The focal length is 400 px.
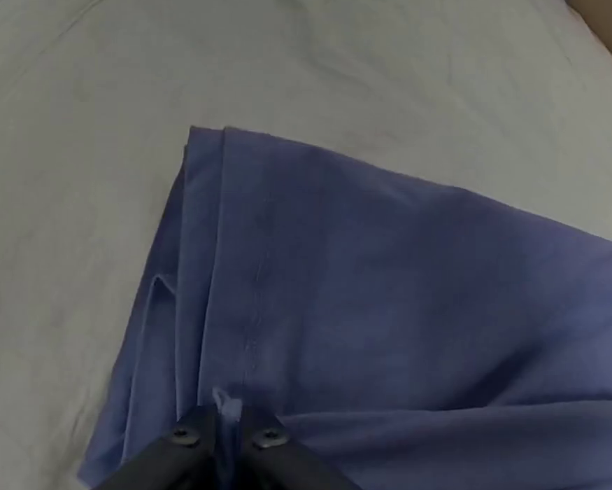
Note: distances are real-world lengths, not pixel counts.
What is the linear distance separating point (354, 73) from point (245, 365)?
0.655 feet

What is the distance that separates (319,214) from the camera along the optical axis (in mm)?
172

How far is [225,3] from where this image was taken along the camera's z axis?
25.4cm

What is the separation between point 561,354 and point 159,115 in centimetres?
23.3

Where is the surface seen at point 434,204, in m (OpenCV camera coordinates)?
(0.064, -0.019, 0.191)

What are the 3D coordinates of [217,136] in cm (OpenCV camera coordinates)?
(-4.1, -5.2, 18.1)

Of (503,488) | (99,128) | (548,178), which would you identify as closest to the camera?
(503,488)

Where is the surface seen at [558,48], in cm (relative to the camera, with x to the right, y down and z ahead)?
(39.1, -28.2, 47.7)

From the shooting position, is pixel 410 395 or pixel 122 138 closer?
pixel 410 395

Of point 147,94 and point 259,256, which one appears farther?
point 147,94

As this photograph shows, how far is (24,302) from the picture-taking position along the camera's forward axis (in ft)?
0.397

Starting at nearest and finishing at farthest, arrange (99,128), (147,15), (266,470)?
1. (266,470)
2. (99,128)
3. (147,15)

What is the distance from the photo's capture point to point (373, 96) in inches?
9.44

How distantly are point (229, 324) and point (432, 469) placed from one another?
0.095 meters

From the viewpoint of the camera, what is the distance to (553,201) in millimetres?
251

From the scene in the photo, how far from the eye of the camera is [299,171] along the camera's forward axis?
0.181 metres

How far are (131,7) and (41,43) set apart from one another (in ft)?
0.233

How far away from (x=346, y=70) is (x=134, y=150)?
0.151m

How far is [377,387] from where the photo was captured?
0.147 meters

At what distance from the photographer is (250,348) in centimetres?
13.6

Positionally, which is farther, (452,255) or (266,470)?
(452,255)

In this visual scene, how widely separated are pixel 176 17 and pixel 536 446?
0.316 meters

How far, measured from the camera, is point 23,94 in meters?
0.165
